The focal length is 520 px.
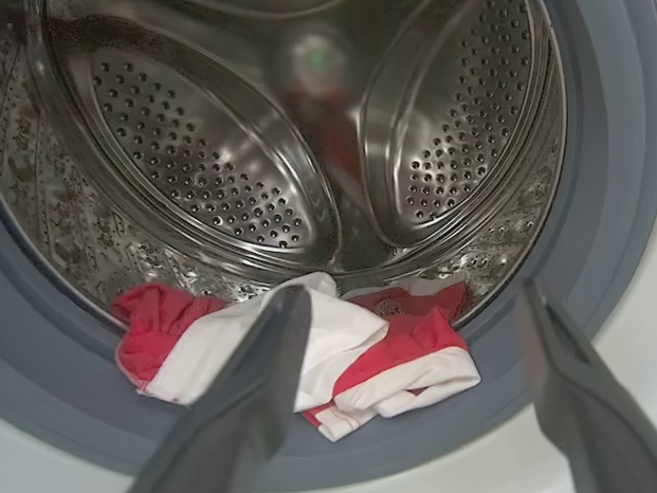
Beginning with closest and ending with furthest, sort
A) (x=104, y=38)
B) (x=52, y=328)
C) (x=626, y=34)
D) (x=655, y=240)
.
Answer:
1. (x=626, y=34)
2. (x=655, y=240)
3. (x=52, y=328)
4. (x=104, y=38)

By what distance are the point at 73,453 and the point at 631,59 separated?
28.5 cm

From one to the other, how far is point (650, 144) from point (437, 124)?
0.295m

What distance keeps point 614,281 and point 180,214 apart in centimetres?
41.8

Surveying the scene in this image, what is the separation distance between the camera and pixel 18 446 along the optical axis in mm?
254

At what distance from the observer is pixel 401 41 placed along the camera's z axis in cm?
43.4

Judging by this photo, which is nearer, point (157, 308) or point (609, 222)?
point (609, 222)

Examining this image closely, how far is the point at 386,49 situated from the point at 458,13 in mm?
72

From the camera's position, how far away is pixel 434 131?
462 mm

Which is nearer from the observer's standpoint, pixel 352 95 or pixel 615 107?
pixel 615 107

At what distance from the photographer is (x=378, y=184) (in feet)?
1.690

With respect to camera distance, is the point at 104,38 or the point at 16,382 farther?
the point at 104,38

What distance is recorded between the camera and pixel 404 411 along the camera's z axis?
0.878ft

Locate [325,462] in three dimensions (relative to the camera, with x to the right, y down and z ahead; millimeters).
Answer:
(0, 108, 269)

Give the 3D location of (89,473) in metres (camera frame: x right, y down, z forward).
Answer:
(-0.108, 0.104, 0.265)

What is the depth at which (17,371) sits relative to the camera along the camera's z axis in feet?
0.789

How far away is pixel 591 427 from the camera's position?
6.4 centimetres

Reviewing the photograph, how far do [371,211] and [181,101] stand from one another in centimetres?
20.6

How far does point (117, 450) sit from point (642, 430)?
0.251m

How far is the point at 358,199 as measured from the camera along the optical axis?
20.91 inches

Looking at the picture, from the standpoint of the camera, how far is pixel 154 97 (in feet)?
1.598

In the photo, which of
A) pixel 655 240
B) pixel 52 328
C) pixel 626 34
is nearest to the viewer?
pixel 626 34

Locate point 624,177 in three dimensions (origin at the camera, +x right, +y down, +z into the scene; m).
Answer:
(0.113, -0.026, 0.179)
